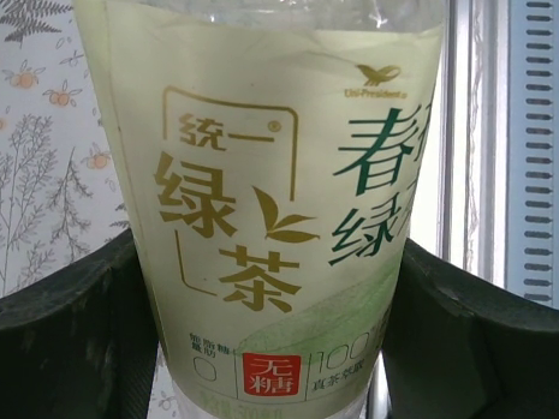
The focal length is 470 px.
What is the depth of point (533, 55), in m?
0.36
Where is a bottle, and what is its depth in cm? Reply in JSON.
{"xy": [259, 15], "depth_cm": 5.9}
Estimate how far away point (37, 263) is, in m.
0.36
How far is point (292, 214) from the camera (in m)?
0.07
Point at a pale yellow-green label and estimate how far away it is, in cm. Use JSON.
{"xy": [266, 148], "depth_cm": 6.6}
